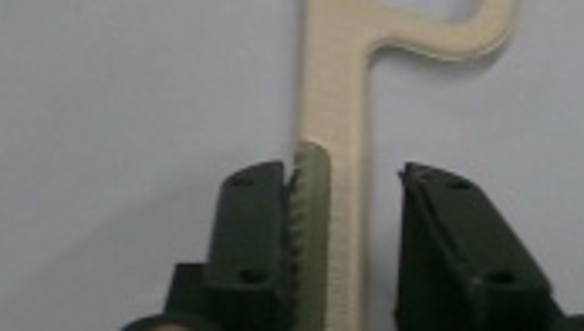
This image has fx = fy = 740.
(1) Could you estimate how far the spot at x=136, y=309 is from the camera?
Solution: 4.1 inches
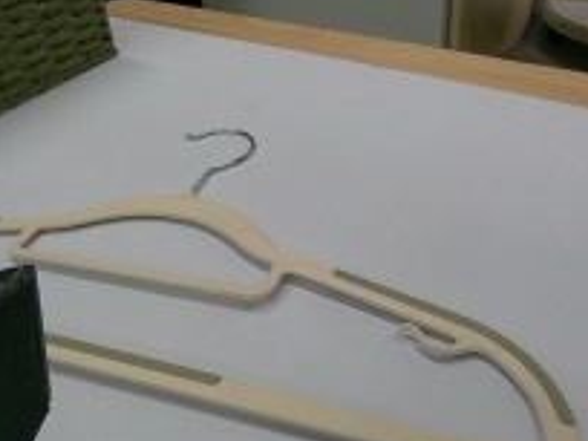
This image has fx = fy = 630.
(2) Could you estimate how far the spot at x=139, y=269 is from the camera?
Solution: 12.4 inches
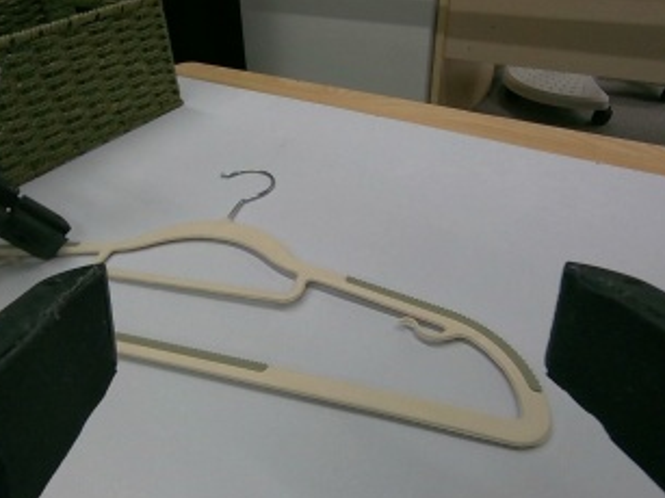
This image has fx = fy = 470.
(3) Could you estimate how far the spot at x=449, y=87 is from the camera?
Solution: 62.8 inches
